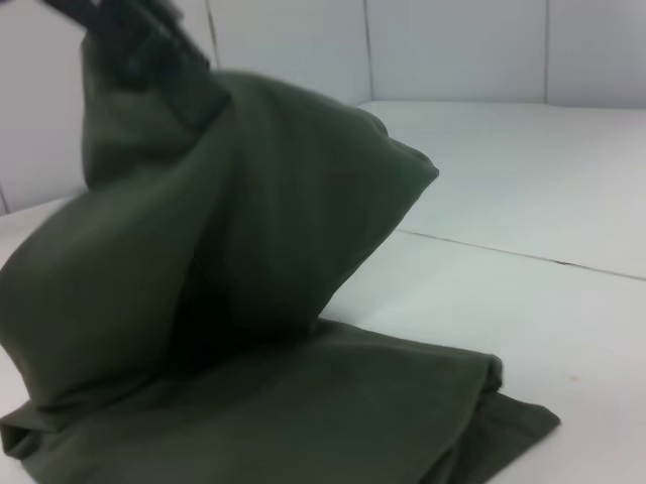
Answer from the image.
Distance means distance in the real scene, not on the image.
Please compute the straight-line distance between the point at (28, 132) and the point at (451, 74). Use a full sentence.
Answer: A straight line from the point at (28, 132) to the point at (451, 74) would be 30.4 inches long.
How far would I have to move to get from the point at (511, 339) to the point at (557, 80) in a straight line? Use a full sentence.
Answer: The straight-line distance between the point at (511, 339) and the point at (557, 80) is 31.4 inches.
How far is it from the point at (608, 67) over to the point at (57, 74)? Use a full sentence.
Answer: Between the point at (608, 67) and the point at (57, 74), the distance is 33.4 inches.
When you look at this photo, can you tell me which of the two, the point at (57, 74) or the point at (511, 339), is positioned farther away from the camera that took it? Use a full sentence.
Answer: Of the point at (57, 74) and the point at (511, 339), the one with the larger depth is the point at (57, 74).
